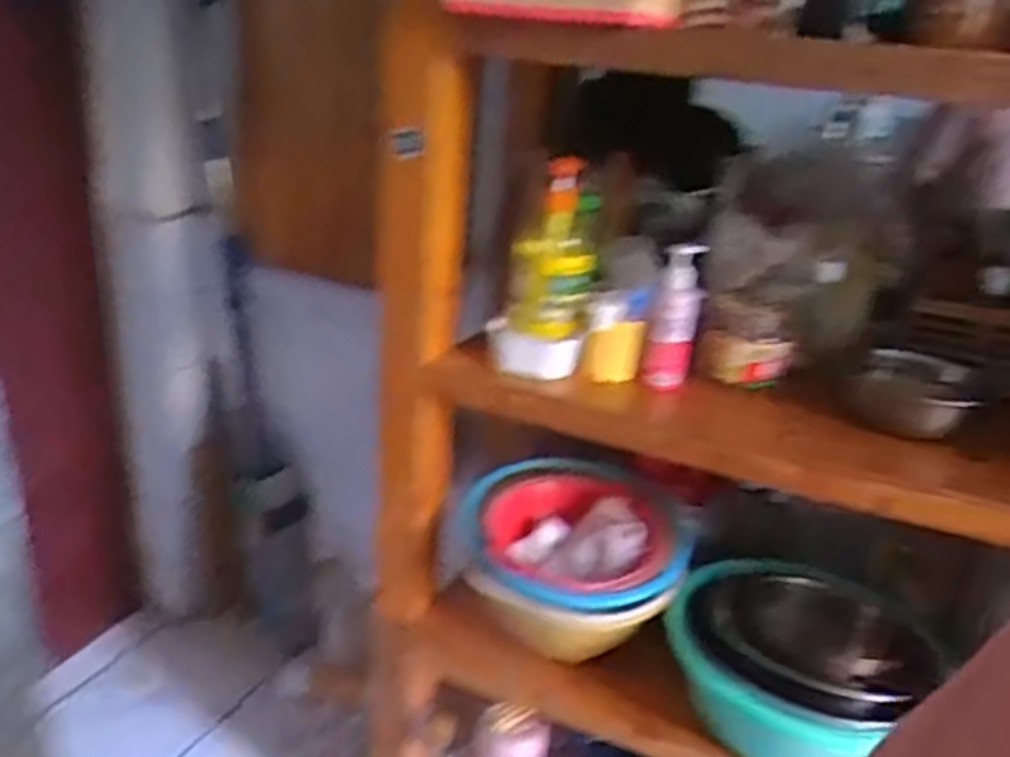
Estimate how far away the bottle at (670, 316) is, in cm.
98.3
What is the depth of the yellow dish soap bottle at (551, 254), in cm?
100.3
